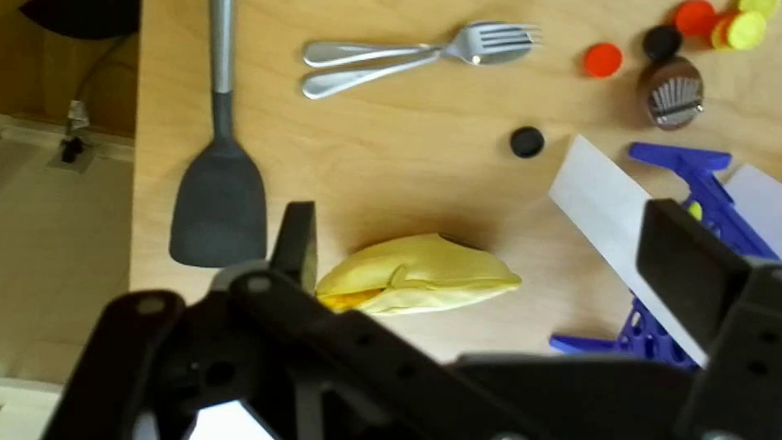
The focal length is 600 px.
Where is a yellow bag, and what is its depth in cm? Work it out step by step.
Pixel: (417, 273)
Endpoints: (413, 236), (420, 311)
Span in the image = √((420 − 413)² + (311 − 236)²) = 75 px
True span ≈ 7.9 cm
Distance = focal length × true span ÷ span in the image = 600 × 7.9 ÷ 75 = 63.2 cm
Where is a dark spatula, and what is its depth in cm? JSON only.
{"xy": [219, 203], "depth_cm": 57.2}
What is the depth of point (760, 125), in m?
0.57
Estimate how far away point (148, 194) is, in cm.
59.4
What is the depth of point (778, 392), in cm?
7.9
